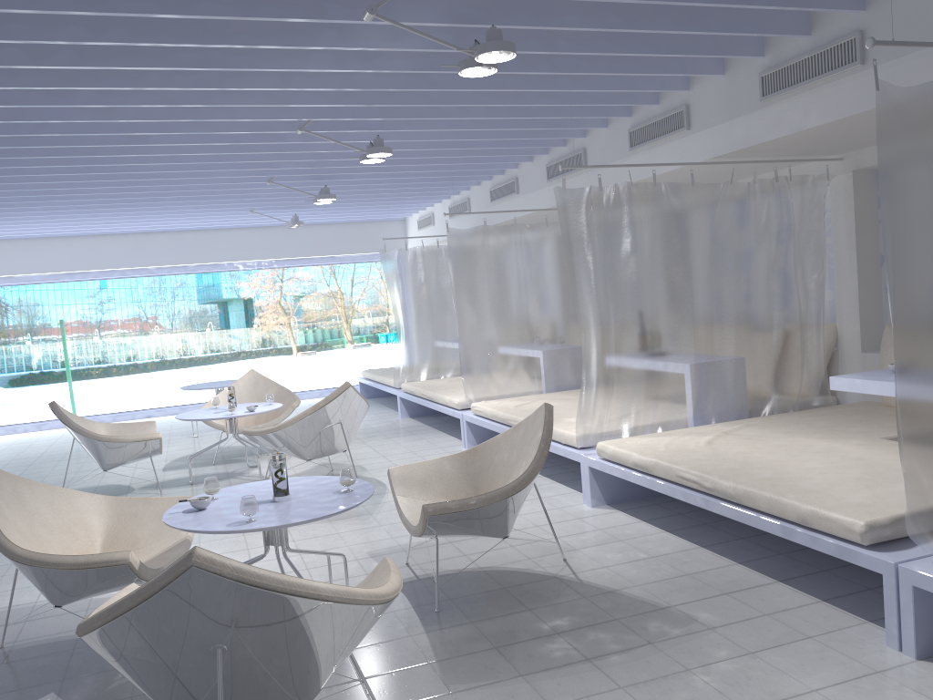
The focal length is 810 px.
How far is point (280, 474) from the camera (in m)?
3.189
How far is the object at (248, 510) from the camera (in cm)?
293.6
